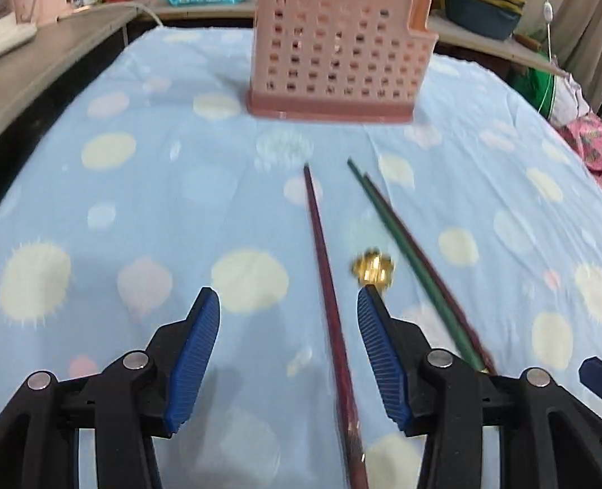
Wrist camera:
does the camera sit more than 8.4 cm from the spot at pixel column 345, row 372 Yes.
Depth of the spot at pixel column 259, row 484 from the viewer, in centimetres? It's roughly 13.4 cm from the lens.
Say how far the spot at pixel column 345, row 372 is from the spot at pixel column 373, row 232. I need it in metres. I'd say 0.105 m.
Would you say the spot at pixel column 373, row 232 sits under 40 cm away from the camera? Yes.
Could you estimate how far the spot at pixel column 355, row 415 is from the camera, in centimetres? The camera is 16.1 cm from the spot at pixel column 355, row 415.
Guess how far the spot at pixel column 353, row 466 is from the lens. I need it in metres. About 0.143 m from the camera.
